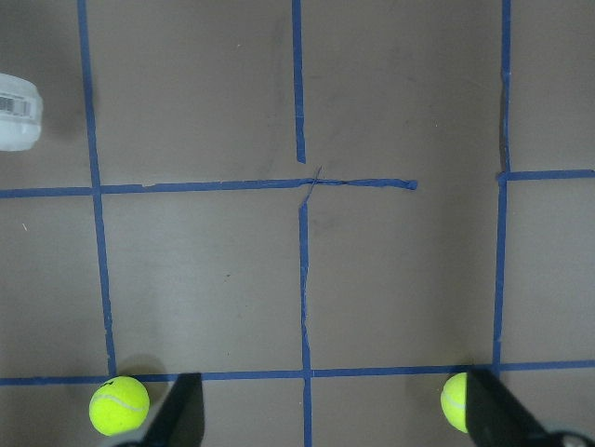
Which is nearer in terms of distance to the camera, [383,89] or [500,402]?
[500,402]

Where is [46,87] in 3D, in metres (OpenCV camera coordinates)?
(-0.292, -0.158, 0.498)

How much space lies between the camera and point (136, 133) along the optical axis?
1.660ft

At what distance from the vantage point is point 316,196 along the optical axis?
51.8cm

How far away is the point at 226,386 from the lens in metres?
0.552

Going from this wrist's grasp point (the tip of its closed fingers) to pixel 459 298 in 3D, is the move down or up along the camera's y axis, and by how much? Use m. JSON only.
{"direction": "down", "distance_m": 0.035}

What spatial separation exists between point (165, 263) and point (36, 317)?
0.585 feet

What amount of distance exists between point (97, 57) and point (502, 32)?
18.29 inches

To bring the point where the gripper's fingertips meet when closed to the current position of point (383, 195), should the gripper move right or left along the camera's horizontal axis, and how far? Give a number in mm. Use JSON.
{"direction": "right", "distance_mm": 89}

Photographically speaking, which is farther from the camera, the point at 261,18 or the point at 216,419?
the point at 216,419

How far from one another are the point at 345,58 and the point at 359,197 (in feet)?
0.530

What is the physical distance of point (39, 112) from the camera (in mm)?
473

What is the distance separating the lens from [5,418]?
56.1 centimetres

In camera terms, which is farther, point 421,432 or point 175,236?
point 421,432

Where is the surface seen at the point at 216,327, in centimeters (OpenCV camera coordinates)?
(-10.4, 12.9, 54.0)

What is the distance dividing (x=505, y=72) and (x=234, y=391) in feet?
1.663

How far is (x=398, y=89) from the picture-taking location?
501 millimetres

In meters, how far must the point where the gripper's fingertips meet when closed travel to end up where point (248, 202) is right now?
0.375

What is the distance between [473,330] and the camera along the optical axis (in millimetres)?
541

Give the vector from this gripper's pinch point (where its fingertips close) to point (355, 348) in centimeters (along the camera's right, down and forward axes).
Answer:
(5.9, 10.0, 38.4)

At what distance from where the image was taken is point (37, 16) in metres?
0.488

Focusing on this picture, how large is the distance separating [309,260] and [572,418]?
40.2 centimetres

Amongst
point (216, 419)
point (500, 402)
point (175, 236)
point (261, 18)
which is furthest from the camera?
point (216, 419)

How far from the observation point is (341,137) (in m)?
0.508

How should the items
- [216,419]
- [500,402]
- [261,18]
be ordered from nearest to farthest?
1. [500,402]
2. [261,18]
3. [216,419]

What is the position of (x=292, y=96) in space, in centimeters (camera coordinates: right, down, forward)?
(-0.8, -14.7, 50.2)

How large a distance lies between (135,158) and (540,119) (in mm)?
478
